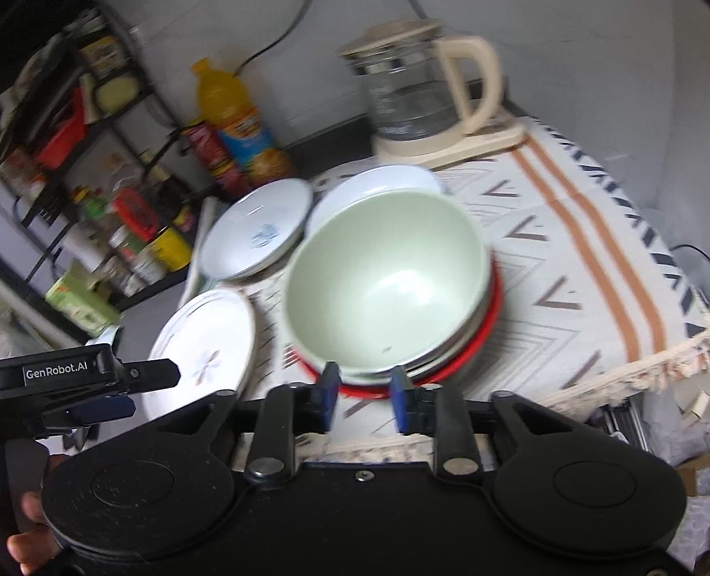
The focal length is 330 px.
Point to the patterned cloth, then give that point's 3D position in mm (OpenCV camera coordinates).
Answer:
(577, 265), at (212, -26, 278)

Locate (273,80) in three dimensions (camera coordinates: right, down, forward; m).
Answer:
(-0.160, -0.377, 0.488)

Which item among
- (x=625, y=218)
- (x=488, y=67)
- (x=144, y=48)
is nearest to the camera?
(x=625, y=218)

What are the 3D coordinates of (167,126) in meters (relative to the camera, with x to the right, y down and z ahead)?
(-0.376, -0.319, 0.499)

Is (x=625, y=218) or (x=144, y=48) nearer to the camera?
(x=625, y=218)

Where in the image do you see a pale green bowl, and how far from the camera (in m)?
[386, 283], 0.301 m

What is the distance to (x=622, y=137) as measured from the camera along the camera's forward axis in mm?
575

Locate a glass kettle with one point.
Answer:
[417, 93]

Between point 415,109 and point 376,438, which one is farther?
point 415,109

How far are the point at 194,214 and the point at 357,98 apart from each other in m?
0.362

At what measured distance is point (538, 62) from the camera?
0.462 meters

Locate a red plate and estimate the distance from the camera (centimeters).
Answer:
[483, 336], 20.0 centimeters

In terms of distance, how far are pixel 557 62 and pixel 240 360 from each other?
763 millimetres

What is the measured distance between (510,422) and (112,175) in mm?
597

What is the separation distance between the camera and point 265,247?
1.577 ft

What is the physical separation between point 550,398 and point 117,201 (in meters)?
0.621

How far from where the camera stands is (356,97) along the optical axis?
0.532 metres

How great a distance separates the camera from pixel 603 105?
51.7 cm

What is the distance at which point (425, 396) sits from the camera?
0.097 meters

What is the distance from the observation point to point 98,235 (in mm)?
531

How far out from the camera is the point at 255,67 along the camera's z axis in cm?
46.1
